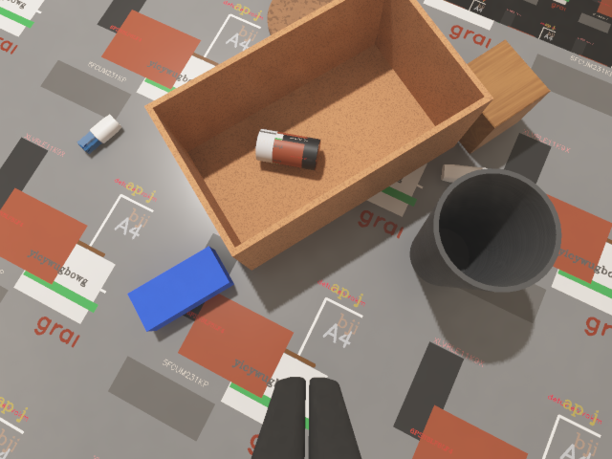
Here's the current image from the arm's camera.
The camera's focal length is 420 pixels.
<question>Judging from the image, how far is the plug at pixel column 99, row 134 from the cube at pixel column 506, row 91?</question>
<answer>The cube at pixel column 506, row 91 lies at a distance from the plug at pixel column 99, row 134 of about 13.0 in.</answer>
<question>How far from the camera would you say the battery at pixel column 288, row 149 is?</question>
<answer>The battery at pixel column 288, row 149 appears at a camera distance of 13.2 in.</answer>
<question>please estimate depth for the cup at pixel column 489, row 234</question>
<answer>The cup at pixel column 489, row 234 is at a depth of 12.0 in.</answer>
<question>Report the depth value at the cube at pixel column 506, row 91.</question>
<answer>The distance from the camera to the cube at pixel column 506, row 91 is 12.3 in.</answer>
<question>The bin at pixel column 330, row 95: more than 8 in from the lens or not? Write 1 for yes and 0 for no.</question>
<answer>1</answer>
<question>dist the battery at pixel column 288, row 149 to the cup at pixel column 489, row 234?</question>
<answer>Taking depth into account, the battery at pixel column 288, row 149 and the cup at pixel column 489, row 234 are 6.5 in apart.</answer>
